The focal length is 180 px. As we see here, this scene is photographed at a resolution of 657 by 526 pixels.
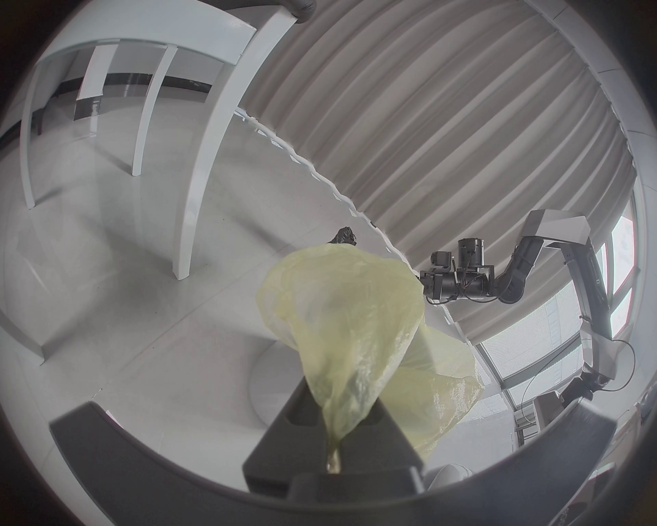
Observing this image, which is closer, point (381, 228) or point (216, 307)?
point (216, 307)

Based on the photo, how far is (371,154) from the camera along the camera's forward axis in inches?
40.66

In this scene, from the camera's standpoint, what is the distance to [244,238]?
1.537 feet

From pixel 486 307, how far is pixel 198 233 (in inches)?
73.75

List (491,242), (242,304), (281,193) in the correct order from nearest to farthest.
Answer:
(242,304), (281,193), (491,242)

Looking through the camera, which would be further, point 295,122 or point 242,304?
point 295,122

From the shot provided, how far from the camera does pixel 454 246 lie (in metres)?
1.08

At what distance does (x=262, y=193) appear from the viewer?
656 mm

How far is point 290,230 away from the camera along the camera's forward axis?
629mm

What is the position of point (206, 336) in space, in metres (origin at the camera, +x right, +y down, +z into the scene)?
(-0.223, 0.132, 0.272)

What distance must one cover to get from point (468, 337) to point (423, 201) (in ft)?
4.16

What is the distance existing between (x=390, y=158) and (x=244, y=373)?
4.231ft

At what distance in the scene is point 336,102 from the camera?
0.93m

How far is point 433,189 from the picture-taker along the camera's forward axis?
3.429 feet

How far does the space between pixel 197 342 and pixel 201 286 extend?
4.56 inches

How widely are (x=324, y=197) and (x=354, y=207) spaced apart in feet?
0.93

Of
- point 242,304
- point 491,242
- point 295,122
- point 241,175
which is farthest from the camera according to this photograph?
point 295,122

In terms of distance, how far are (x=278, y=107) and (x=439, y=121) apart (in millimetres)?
1160

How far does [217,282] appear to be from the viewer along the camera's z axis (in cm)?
34.8

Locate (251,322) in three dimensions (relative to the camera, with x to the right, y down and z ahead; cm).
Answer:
(-16.4, 12.4, 34.9)

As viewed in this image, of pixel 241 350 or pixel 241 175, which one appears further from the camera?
pixel 241 175

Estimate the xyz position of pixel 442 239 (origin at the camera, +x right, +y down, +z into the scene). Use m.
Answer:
(0.788, -0.167, 1.095)

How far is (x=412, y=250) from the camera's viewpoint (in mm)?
1247
